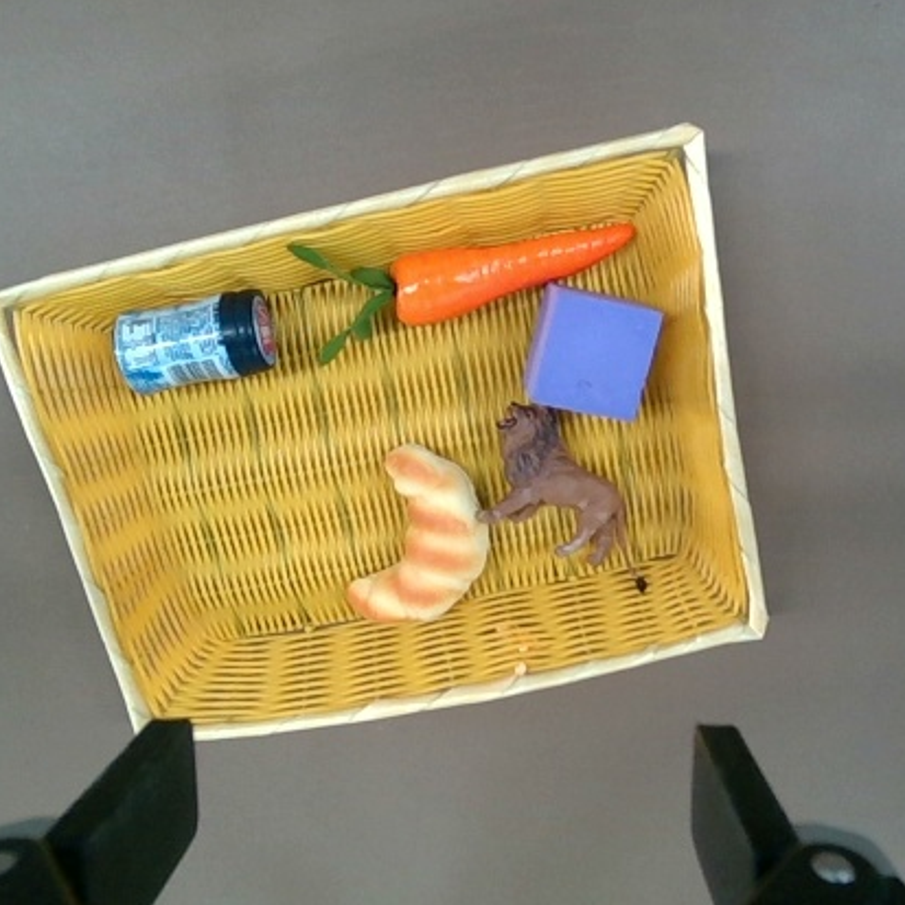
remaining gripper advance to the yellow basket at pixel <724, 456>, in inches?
12.0
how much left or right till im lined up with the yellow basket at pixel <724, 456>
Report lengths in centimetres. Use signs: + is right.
+13.2
